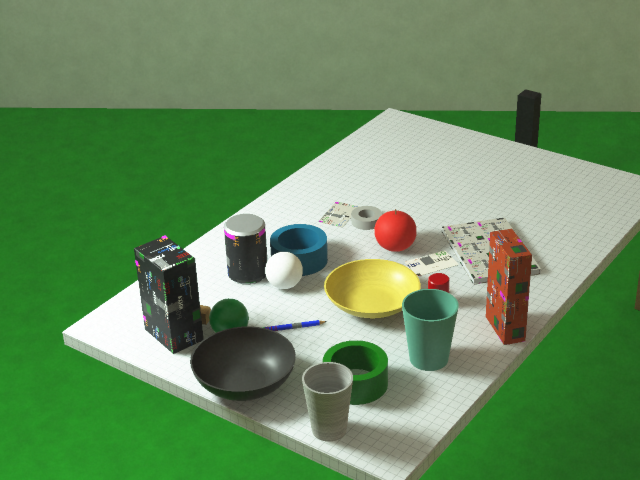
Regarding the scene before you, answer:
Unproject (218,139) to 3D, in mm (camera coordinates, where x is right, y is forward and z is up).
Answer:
(-407, 4667, 403)

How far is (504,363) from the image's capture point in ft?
6.193

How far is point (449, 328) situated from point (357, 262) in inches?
12.04

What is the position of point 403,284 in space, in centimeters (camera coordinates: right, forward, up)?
(14.8, 206.0, -7.9)

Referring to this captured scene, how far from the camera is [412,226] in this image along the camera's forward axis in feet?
7.058

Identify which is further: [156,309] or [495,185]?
[495,185]

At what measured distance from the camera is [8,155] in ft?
15.104

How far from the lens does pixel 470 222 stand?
7.348ft

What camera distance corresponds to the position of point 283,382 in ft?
5.933

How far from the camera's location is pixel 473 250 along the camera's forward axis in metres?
2.155

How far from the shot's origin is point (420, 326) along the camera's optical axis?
182.0 cm

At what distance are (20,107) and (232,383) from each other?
3.414 m

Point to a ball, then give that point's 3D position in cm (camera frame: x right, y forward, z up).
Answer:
[228, 315], at (-15.1, 192.8, -12.5)

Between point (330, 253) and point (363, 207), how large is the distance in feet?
0.497

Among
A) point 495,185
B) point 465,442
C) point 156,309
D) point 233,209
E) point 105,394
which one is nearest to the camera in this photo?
point 156,309

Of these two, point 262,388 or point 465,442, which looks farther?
point 465,442

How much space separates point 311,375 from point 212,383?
19.7 centimetres

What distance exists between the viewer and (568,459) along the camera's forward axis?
304.1cm
